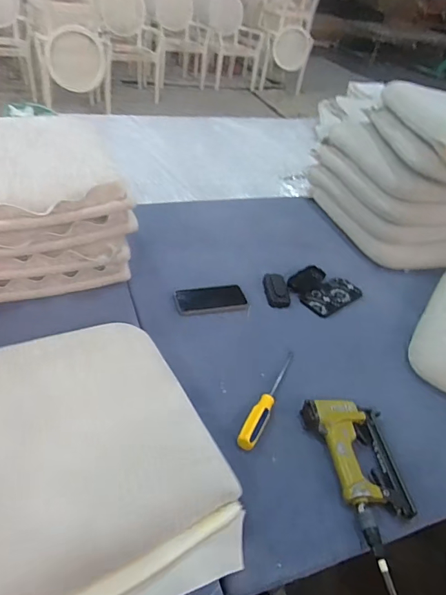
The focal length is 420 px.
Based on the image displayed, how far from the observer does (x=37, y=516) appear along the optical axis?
0.485 m

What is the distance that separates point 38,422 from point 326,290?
74.4 centimetres

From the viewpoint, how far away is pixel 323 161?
4.652ft

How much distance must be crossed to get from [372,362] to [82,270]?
2.140ft

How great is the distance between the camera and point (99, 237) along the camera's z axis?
840mm

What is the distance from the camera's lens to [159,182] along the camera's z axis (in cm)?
176.2

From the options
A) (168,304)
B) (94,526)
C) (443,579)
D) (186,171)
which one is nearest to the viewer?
(94,526)

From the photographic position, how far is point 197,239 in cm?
111.6

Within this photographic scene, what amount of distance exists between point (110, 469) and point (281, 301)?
578 mm

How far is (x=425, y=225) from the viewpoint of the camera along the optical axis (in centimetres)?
122.1

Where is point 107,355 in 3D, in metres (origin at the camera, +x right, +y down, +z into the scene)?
(-0.193, 0.097, 0.689)

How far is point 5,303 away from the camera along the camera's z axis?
2.808 ft

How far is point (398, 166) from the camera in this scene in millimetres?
1193

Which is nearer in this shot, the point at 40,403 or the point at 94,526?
the point at 94,526

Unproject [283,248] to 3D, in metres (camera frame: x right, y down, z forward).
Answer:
(0.172, -0.141, 1.196)

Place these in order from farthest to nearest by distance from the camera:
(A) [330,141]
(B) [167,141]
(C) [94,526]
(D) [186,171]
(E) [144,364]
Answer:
(B) [167,141] → (D) [186,171] → (A) [330,141] → (E) [144,364] → (C) [94,526]

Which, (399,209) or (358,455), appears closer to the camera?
(358,455)

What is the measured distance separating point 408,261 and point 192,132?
4.933 feet

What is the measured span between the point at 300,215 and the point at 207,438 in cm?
98.5

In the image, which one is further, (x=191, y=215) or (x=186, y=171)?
(x=186, y=171)

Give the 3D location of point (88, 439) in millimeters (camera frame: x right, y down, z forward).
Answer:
(-183, 192, 557)

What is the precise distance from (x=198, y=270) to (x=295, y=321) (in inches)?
10.52

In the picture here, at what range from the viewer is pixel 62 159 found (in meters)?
0.850
